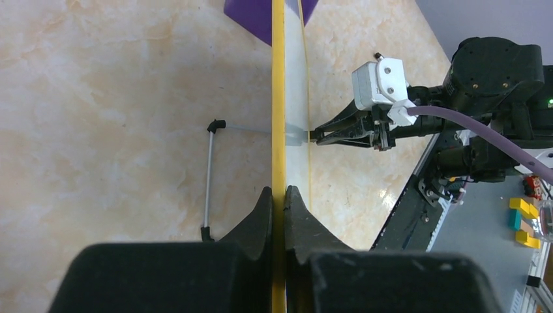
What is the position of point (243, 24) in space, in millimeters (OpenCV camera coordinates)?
(-54, -190, 403)

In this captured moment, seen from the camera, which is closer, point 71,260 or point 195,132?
point 71,260

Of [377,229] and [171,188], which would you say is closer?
[171,188]

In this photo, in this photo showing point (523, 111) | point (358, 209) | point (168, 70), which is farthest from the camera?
point (358, 209)

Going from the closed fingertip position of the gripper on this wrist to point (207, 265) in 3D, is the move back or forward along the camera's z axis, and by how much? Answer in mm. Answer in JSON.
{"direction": "back", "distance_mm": 117}

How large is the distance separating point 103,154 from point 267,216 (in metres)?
0.28

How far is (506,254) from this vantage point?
70.9cm

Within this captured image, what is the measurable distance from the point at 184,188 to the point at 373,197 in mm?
328

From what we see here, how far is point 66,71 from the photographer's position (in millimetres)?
295

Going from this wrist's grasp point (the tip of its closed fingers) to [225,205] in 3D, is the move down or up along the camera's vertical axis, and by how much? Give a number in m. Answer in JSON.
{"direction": "down", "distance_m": 0.044}

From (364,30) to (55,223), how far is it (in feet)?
1.83

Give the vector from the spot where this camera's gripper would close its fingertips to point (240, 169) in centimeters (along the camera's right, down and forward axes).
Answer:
(-5.5, -0.1, 23.1)

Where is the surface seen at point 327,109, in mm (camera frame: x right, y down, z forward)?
(78, -79, 471)

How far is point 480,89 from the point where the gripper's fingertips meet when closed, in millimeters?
215

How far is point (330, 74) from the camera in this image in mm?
484

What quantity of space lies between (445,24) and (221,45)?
59.6cm

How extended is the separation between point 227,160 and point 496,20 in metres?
0.69

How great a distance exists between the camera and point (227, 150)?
1.228ft

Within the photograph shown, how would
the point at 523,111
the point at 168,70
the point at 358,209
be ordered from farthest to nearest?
the point at 358,209 > the point at 168,70 > the point at 523,111

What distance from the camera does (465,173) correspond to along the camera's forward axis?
550mm

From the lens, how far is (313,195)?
43.7cm

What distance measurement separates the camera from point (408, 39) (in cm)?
61.1

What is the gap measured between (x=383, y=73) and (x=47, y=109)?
335 mm

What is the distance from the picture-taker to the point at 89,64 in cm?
30.6

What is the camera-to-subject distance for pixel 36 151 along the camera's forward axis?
0.28 meters

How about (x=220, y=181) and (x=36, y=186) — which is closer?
(x=36, y=186)

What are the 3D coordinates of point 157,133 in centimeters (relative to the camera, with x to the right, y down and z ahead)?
(-14.7, -2.7, 33.3)
